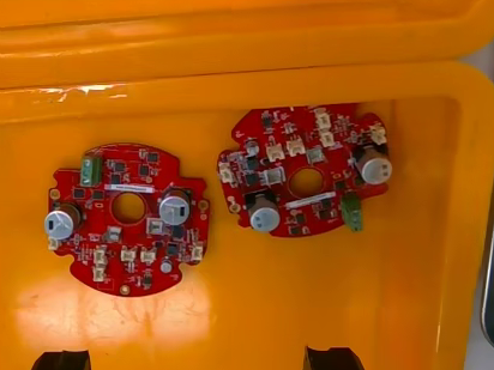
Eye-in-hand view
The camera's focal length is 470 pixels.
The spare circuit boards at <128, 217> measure 8.7 centimeters across.
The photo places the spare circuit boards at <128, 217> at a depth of 27.2 centimeters.
